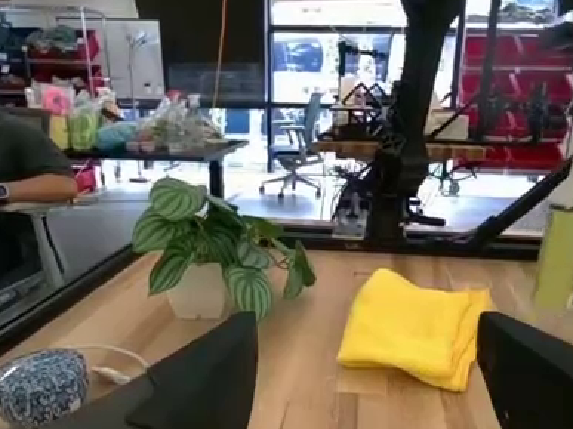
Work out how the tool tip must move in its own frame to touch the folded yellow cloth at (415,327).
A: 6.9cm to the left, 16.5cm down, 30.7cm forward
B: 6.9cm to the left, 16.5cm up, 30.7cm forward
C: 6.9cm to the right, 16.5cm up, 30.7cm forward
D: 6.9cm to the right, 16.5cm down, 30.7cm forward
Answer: D
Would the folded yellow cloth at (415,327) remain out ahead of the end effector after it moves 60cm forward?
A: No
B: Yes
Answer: A
